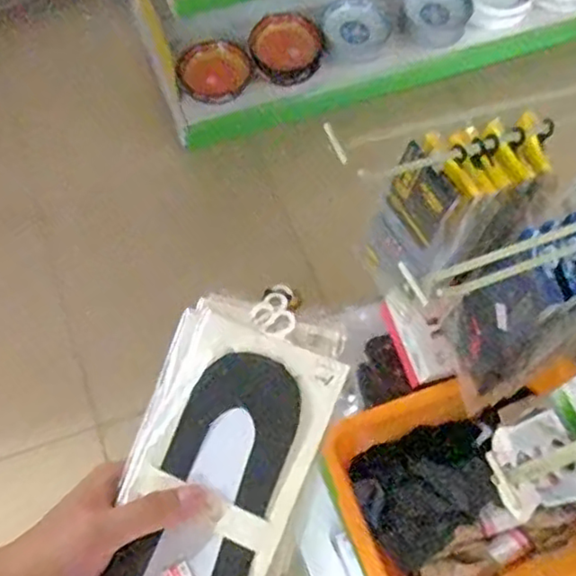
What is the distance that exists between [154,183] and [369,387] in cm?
106.3

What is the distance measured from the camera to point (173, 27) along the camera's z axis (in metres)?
1.46

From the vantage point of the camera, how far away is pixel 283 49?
5.526 ft

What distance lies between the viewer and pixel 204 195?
1.77 m

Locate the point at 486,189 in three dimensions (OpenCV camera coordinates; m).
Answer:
(0.166, -0.082, 0.554)

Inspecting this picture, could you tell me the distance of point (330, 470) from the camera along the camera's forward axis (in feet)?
2.59

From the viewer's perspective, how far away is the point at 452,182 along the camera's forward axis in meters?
0.54

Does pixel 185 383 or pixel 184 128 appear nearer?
pixel 185 383

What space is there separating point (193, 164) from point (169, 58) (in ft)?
0.92

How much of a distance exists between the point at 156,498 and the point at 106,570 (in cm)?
4.9

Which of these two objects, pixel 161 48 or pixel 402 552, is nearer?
pixel 402 552

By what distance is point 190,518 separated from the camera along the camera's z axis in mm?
355

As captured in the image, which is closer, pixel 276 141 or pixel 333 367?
pixel 333 367

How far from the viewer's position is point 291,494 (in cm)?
35.4

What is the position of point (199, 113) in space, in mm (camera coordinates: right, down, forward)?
(-228, -443, 1679)

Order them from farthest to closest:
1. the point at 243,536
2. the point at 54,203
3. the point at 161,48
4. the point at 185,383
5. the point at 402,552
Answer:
the point at 54,203, the point at 161,48, the point at 402,552, the point at 185,383, the point at 243,536

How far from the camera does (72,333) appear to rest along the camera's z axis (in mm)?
1833

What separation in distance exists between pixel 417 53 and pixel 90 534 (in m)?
1.66

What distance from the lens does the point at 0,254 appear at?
173.7 centimetres

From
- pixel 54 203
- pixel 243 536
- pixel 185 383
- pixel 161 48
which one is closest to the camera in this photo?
pixel 243 536

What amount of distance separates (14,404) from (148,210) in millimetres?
690

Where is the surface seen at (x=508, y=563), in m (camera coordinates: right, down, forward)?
(0.286, 0.359, 0.837)

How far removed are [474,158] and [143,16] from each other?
1313mm
